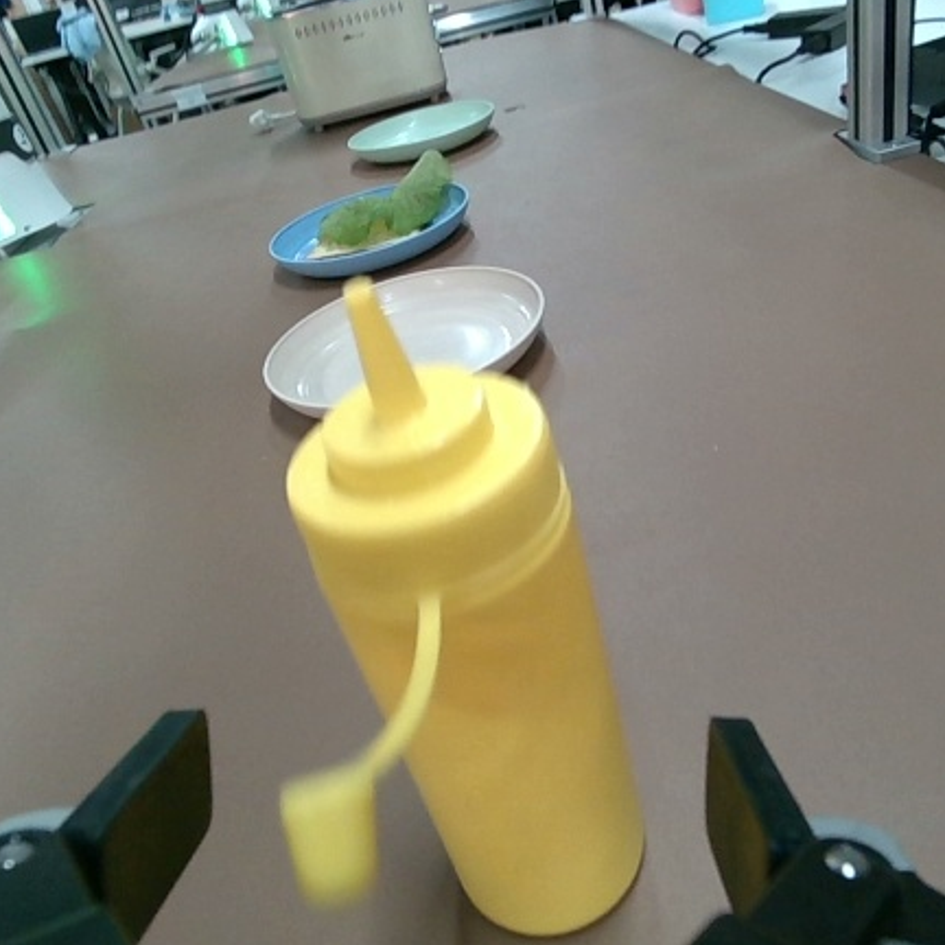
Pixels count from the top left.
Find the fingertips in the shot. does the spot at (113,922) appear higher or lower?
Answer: lower
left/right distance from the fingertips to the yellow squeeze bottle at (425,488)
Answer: 0.8 centimeters left
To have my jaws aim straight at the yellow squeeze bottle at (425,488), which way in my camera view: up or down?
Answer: up
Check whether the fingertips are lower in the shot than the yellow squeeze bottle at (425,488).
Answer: yes
